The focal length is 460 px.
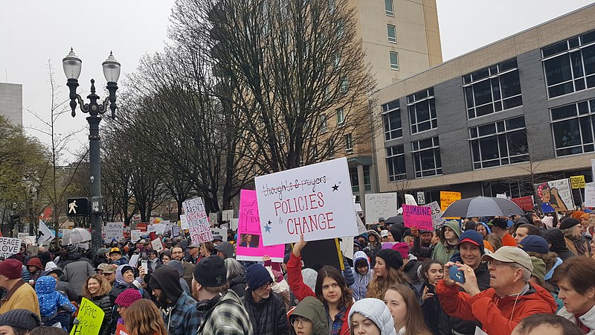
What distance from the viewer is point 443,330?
458 centimetres

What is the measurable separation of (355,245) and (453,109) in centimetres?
3027

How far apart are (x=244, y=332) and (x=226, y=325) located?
168mm

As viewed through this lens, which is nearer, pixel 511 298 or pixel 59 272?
pixel 511 298

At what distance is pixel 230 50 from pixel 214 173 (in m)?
9.43

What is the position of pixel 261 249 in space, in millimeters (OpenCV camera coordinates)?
(-547, 1236, 6914)

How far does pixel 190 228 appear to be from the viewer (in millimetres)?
10727

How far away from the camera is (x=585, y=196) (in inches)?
453

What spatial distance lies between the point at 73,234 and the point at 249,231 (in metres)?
15.4

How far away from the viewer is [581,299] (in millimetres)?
3156

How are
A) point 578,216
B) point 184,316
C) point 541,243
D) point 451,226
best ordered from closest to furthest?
1. point 184,316
2. point 541,243
3. point 451,226
4. point 578,216

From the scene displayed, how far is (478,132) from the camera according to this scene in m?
35.5

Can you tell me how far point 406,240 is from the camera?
1001 cm

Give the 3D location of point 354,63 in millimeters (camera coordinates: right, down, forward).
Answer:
(2724, -4968, 21812)

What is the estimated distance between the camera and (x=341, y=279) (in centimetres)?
458

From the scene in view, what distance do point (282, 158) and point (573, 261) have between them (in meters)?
19.5

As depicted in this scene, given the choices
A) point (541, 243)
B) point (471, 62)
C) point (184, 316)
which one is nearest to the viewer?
point (184, 316)

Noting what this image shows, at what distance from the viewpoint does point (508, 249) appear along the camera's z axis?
3.46 metres

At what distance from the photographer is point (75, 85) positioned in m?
11.3

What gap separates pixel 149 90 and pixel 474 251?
25.8m

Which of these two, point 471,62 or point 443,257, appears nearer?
point 443,257

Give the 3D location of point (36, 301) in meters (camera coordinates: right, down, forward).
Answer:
(-2.97, 1.52, 5.17)

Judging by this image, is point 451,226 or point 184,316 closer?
point 184,316
